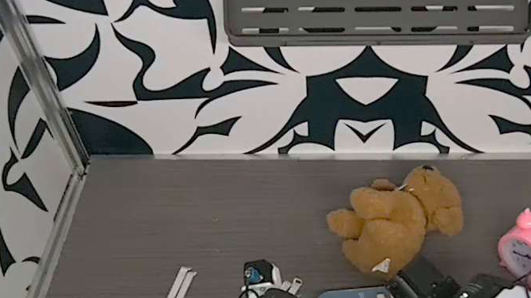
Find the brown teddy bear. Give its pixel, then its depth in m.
(384, 225), 0.976 m
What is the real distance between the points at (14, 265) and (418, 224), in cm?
70.7
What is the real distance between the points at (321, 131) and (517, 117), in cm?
39.5
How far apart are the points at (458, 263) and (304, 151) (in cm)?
41.4
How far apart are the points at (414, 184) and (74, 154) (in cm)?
69.9
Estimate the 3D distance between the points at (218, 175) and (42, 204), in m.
0.336
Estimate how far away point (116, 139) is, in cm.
123.2
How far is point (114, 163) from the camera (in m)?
1.248
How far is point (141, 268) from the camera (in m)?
1.048
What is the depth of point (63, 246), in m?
1.102
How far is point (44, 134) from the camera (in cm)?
116.4
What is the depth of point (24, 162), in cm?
106.6
